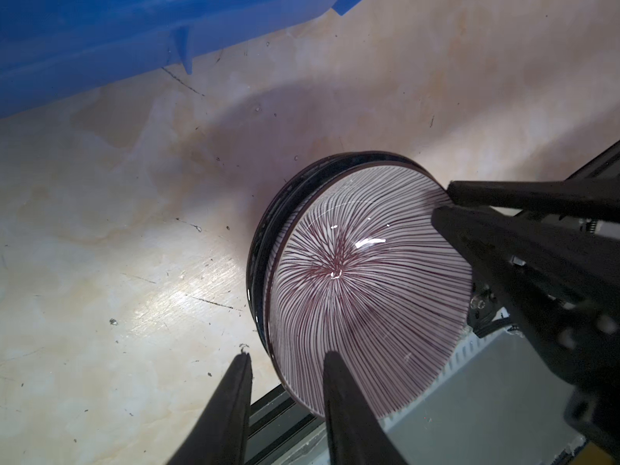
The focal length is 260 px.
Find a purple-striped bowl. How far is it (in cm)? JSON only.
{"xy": [363, 282], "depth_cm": 16.6}
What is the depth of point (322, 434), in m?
0.247
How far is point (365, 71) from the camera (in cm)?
18.7
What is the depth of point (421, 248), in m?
0.157
